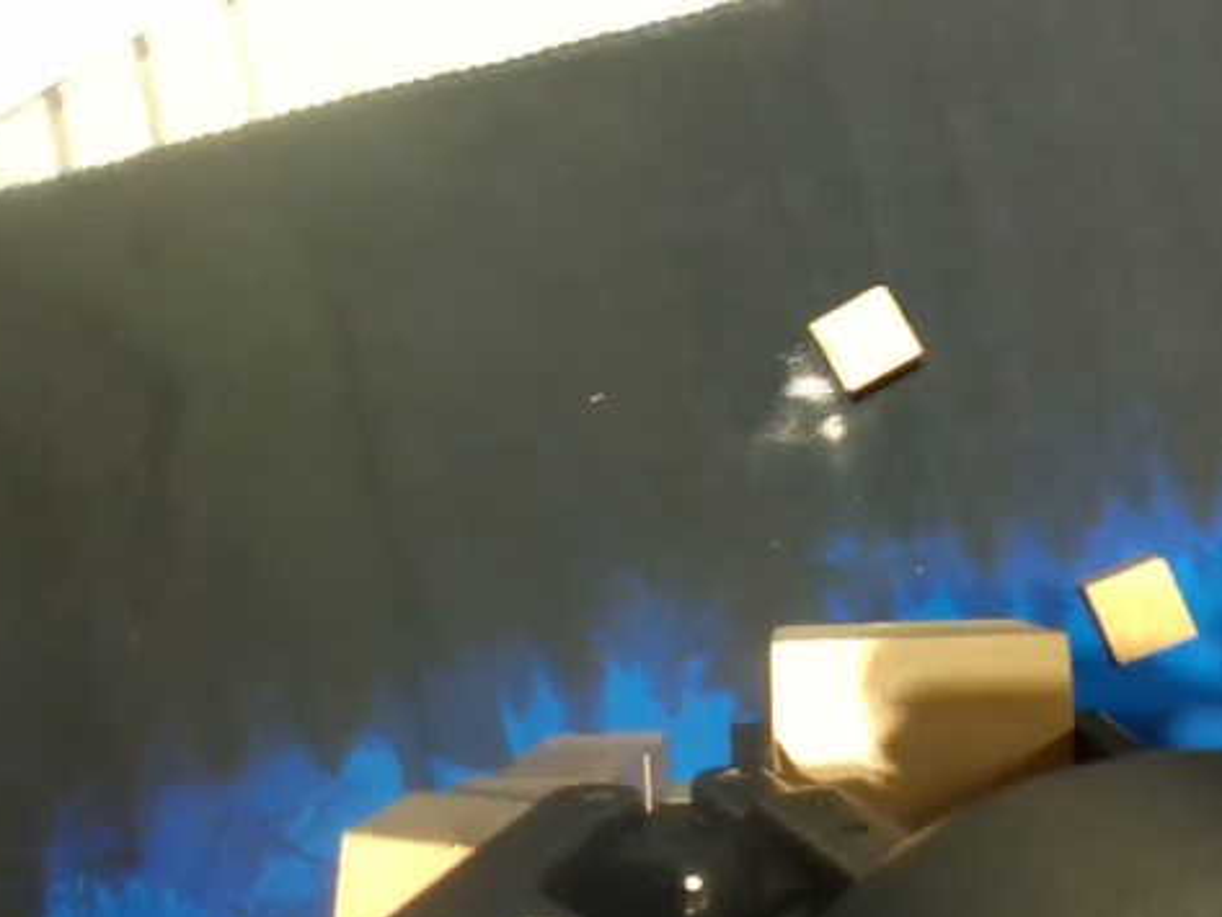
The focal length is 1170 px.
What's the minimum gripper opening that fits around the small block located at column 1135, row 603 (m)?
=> I'd estimate 0.031 m.
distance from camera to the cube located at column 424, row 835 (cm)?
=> Maybe 29.2 cm.
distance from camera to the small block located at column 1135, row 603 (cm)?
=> It's about 42.5 cm away.
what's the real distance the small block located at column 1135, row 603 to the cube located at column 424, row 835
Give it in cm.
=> About 26.4 cm, straight-line.
